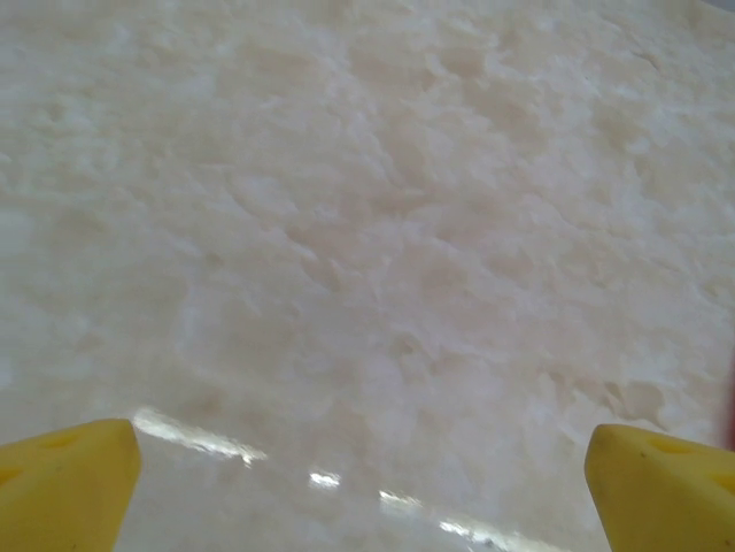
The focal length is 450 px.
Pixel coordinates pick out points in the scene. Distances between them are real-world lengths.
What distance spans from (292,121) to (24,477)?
0.281 metres

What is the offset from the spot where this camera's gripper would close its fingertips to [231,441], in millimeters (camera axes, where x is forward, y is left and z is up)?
(138, 67, -49)

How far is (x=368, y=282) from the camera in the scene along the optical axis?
0.276 meters

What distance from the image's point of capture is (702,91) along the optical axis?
39.2 centimetres

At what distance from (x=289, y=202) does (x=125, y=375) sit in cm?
13.7

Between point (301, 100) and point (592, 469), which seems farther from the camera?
point (301, 100)

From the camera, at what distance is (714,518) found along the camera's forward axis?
62 mm

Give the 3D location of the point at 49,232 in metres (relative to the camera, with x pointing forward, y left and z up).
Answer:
(0.257, 0.178, 0.027)

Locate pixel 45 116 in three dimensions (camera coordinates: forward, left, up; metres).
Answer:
(0.284, 0.200, 0.104)

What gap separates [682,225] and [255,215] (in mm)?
309

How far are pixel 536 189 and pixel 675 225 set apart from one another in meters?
0.110

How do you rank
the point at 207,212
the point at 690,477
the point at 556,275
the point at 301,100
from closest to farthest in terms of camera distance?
the point at 690,477 → the point at 207,212 → the point at 556,275 → the point at 301,100

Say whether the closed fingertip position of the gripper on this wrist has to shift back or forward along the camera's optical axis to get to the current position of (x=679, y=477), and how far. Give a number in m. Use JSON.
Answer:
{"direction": "back", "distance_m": 0.025}

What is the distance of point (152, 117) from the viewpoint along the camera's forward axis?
0.296 meters

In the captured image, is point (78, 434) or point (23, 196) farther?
point (23, 196)

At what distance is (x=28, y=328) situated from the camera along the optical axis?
9.31 inches

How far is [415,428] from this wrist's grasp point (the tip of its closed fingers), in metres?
0.164

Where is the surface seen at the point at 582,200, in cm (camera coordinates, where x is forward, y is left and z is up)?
(32.5, -16.1, 5.7)

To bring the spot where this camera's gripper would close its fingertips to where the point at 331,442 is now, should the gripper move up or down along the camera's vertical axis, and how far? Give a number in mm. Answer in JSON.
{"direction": "down", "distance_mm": 52}

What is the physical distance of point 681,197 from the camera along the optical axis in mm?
342

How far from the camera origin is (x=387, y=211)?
11.67 inches

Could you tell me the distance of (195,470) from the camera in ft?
0.736

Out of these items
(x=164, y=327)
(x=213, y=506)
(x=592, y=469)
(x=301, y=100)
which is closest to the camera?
(x=592, y=469)

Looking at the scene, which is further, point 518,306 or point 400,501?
point 518,306

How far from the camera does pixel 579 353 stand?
0.918ft

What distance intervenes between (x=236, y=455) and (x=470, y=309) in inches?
6.20
